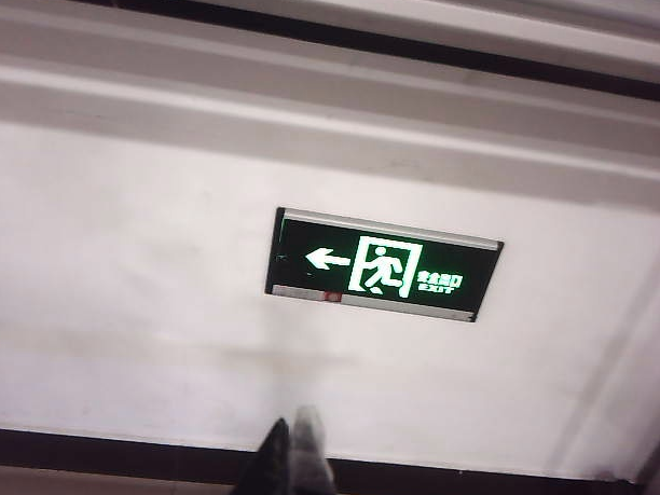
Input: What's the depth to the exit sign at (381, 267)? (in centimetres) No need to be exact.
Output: 84 cm.
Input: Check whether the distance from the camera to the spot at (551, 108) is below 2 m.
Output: Yes.
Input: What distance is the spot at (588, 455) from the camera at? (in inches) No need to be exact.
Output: 43 in.
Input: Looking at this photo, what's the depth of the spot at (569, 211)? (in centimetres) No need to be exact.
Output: 80 cm.
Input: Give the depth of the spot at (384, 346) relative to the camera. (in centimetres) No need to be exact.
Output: 93 cm.
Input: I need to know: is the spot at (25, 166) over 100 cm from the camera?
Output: No.
